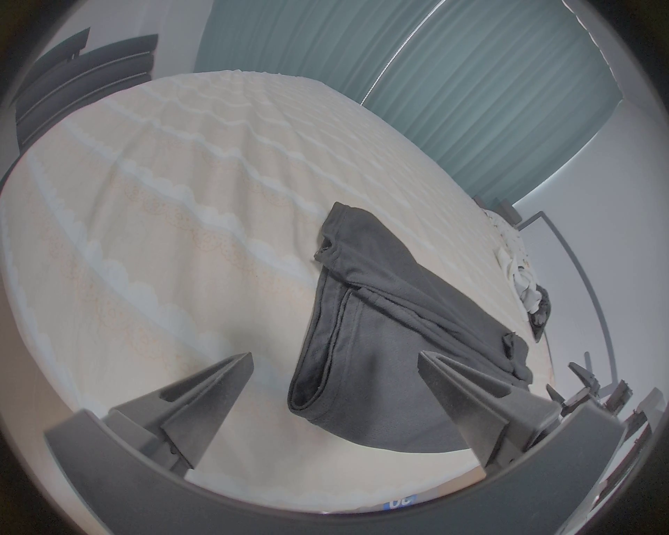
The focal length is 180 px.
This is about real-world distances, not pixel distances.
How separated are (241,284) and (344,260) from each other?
0.270 ft

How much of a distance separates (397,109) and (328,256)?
1571mm

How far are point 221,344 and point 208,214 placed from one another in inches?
3.71

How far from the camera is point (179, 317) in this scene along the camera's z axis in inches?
3.12

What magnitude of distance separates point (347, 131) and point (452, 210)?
393 mm

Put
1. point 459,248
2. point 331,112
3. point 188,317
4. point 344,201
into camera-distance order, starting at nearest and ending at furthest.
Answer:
point 188,317 → point 344,201 → point 459,248 → point 331,112

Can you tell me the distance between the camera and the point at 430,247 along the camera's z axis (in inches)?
10.67

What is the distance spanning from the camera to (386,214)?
0.815ft

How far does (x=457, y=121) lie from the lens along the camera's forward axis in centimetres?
96.2

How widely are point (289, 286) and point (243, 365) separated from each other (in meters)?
0.06

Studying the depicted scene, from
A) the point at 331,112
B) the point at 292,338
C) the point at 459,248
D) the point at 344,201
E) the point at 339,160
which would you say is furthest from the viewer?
the point at 331,112

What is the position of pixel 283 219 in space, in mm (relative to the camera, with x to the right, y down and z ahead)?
(-43, -41, 150)

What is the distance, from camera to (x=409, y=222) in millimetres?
275

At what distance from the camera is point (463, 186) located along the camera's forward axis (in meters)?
1.36

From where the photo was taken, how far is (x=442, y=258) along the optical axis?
278 millimetres

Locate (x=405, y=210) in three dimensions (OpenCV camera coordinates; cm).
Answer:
(12.5, -9.8, 28.9)

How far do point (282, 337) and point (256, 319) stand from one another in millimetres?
19

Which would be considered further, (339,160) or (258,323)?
(339,160)

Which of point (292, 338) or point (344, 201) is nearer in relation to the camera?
point (292, 338)

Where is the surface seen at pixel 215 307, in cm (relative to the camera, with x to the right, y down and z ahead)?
(-6.8, 2.3, 9.3)

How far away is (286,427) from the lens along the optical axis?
0.08 metres

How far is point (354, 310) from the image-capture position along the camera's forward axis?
5.50 inches

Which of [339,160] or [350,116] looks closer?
[339,160]
